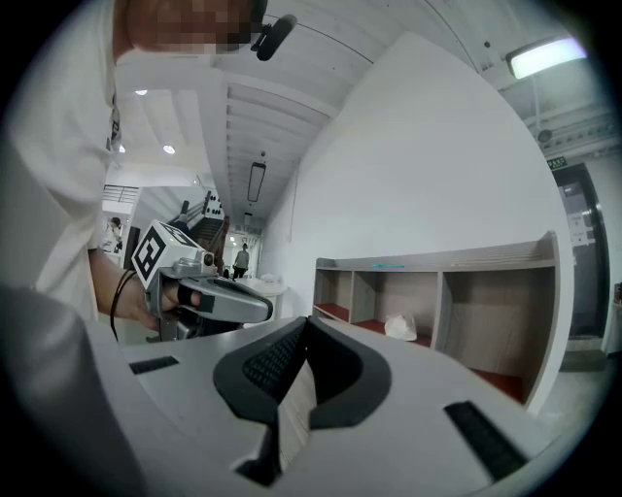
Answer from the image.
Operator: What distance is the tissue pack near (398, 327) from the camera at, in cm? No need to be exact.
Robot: 35 cm
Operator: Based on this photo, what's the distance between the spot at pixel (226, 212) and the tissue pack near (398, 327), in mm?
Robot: 4189 mm
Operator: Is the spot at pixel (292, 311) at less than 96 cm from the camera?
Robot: No
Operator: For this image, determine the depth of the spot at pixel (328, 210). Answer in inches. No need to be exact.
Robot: 42 in
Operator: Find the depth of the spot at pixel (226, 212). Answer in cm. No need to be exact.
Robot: 354 cm
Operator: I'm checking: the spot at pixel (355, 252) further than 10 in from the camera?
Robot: Yes
